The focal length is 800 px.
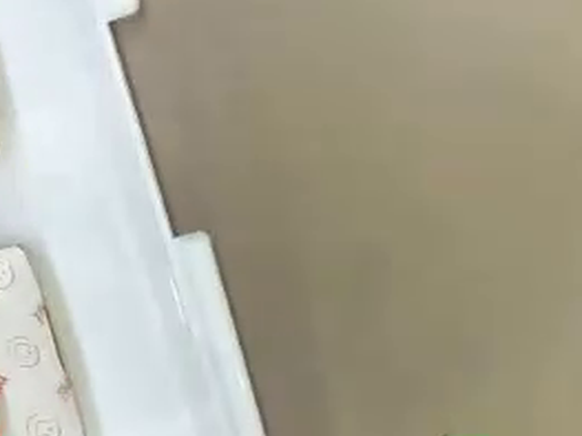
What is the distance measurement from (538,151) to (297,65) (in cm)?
12.1

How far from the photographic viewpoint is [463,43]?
355 millimetres

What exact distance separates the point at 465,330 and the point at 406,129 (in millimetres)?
104

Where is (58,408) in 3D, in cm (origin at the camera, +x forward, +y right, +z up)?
(36.9, -11.1, -9.2)

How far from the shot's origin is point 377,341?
0.39 metres

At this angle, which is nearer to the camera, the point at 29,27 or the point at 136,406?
the point at 29,27

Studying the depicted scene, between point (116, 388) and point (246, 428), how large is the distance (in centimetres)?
6.6

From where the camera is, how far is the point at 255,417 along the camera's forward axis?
1.208 ft

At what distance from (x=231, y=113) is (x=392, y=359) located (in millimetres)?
143

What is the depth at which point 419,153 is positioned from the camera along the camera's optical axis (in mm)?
366

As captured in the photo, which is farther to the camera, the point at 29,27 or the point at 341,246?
the point at 341,246

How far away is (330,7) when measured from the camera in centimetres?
34.7

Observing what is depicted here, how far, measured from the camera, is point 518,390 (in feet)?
1.31

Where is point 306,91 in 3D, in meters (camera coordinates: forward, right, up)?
(0.356, 0.008, 0.056)

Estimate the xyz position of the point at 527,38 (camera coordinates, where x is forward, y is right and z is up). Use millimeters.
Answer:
(357, 111, 82)

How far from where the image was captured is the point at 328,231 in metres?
0.37

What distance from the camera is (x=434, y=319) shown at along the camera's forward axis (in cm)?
38.7

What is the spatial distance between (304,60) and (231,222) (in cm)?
8.1

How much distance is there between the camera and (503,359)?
1.298ft

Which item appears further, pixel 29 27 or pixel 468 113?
pixel 468 113

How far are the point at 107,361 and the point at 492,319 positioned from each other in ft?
0.62
